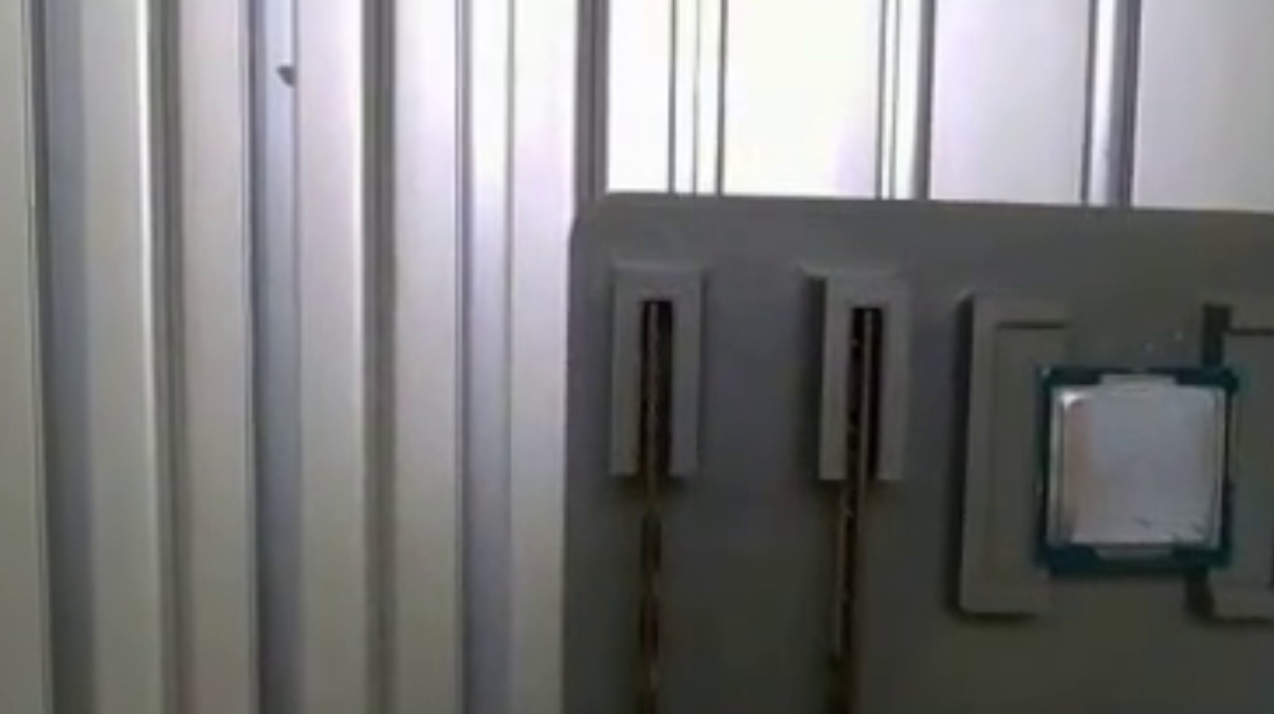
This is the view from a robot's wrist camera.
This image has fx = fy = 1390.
What would you say the width of the square silver processor chip is?
3.3 centimeters.
Depth to the square silver processor chip, please.
24.8 centimeters.
